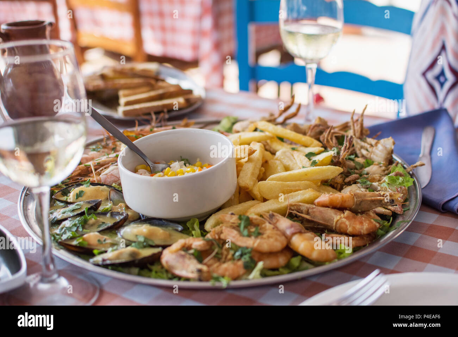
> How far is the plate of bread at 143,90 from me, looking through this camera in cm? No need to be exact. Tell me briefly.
Looks like 105 cm.
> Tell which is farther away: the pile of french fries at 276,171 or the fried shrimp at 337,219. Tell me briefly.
The pile of french fries is the more distant one.
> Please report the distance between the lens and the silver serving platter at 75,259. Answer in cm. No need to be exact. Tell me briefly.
Roughly 61 cm.
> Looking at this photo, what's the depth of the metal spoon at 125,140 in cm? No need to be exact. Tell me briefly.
Depth: 75 cm.
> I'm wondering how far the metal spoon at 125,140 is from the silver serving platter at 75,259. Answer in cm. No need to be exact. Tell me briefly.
Estimated: 18 cm.
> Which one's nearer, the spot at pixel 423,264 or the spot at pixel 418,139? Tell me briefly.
Should be the spot at pixel 423,264.
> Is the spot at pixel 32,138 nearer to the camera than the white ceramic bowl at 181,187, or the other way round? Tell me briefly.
The spot at pixel 32,138 is nearer.
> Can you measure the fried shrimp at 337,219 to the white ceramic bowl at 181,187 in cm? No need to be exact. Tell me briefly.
Around 16 cm, point to point.
